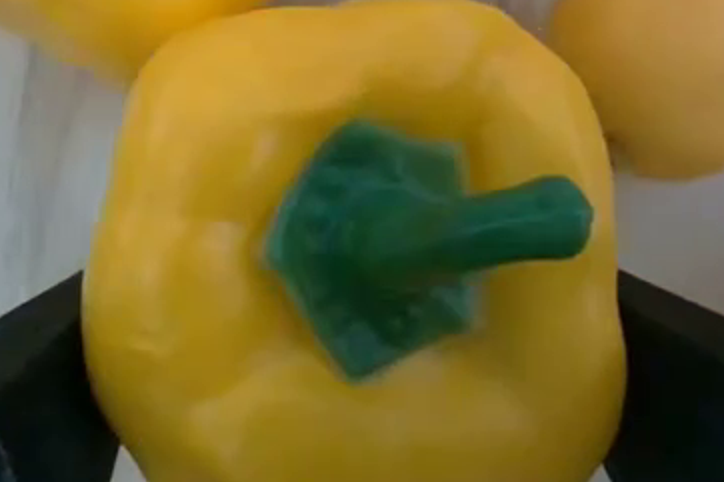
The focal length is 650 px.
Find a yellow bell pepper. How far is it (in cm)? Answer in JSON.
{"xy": [355, 267], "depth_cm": 7.0}
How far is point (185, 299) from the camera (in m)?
0.070
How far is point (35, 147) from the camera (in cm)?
16.7
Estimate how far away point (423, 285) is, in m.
0.068
